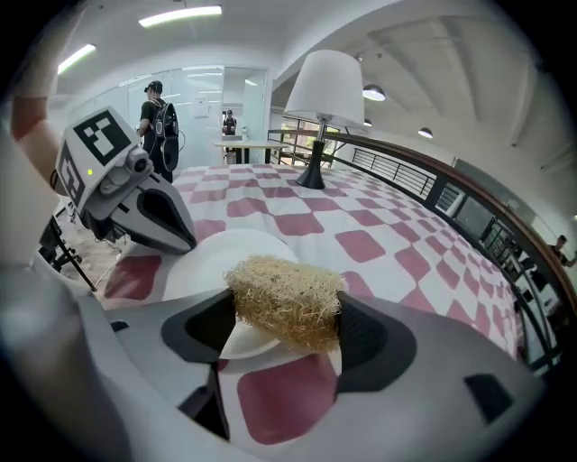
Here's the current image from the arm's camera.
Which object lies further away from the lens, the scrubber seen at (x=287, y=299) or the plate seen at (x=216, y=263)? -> The plate.
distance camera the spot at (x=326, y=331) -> 66 mm.
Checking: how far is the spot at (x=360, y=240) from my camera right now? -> 233 mm.
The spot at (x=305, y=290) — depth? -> 69 mm.
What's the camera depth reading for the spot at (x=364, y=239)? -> 236 mm.
